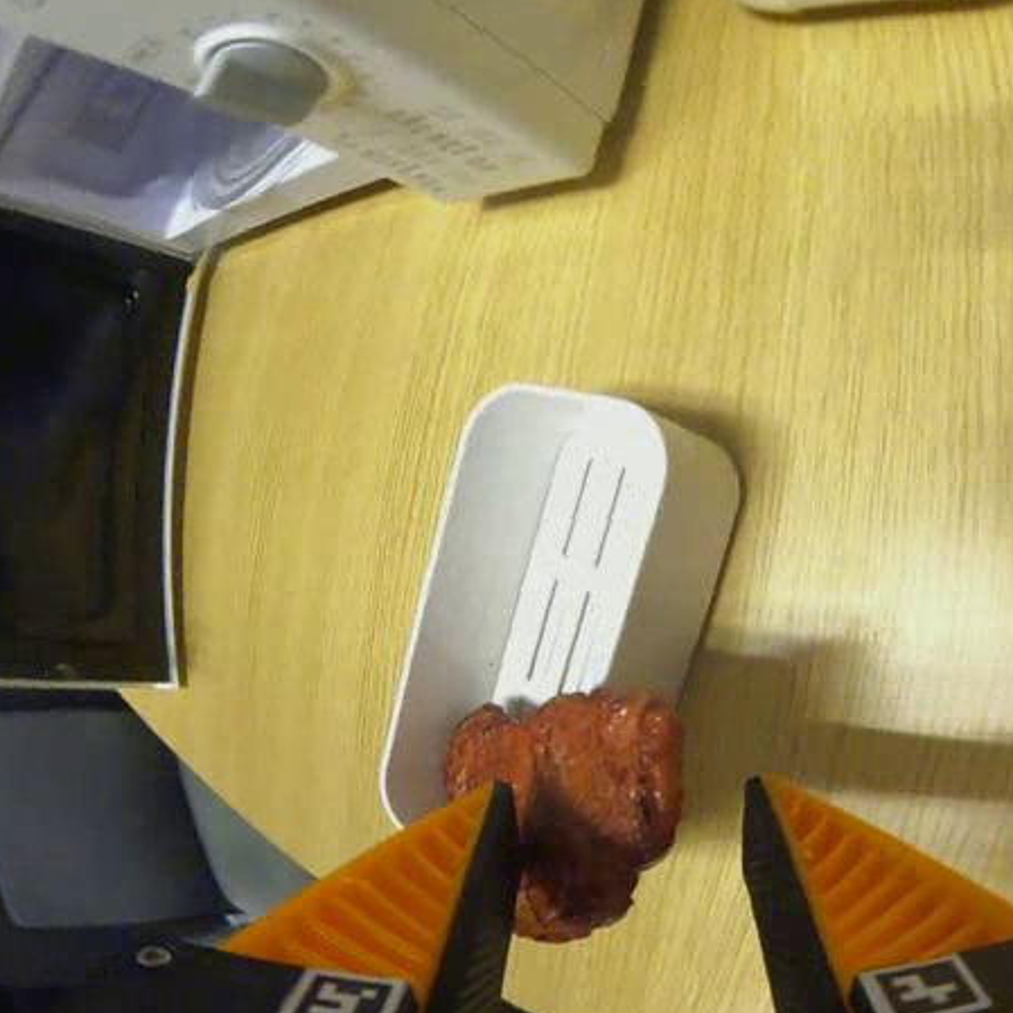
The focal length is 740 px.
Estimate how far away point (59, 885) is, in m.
0.771
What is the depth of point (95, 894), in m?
0.815
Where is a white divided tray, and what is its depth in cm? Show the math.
Pixel: (596, 495)
Edges: (424, 590), (689, 656)
Apparent size = √((689 - 424)² + (656 - 590)²) = 273 px
Physical size ≈ 8.6 cm
Distance from the camera = focal length × physical size / apparent size = 740 × 8.6 / 273 = 23.3 cm
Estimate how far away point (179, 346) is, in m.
0.445
